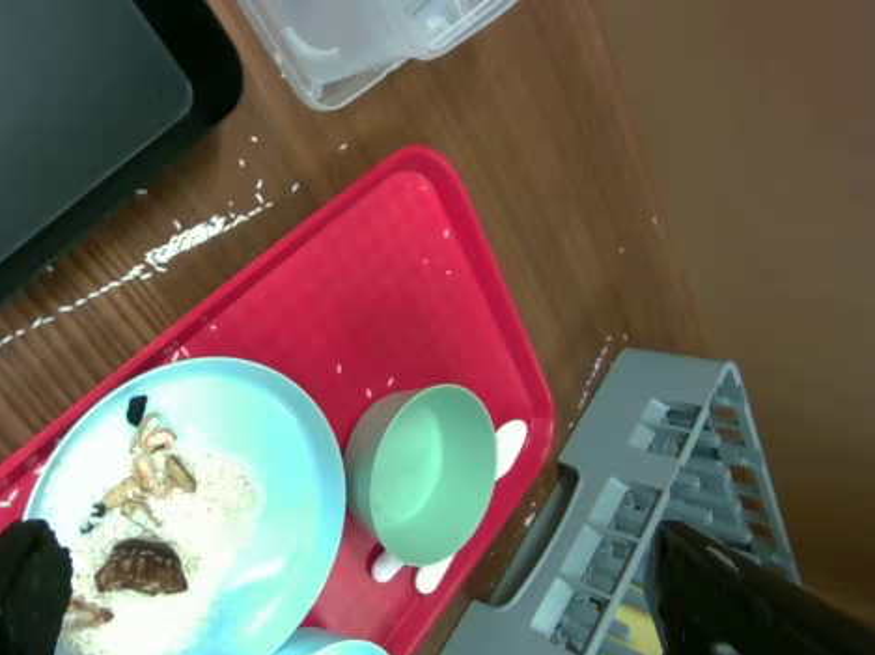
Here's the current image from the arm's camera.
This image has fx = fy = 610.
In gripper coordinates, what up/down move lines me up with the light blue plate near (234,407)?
It's 11 centimetres down in the gripper's frame.

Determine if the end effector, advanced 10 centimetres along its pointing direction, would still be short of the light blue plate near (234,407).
Yes.

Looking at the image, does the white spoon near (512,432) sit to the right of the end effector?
Yes.

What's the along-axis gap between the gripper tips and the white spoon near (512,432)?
About 34 centimetres along the axis.

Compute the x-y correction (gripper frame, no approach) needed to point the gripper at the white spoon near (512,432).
Shift 13 centimetres right and 22 centimetres down.

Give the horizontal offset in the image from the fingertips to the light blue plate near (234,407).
About 7 centimetres left, I think.

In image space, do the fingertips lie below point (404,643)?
No.

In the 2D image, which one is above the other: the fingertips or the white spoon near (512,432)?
In the 2D image, the white spoon near (512,432) is above the fingertips.

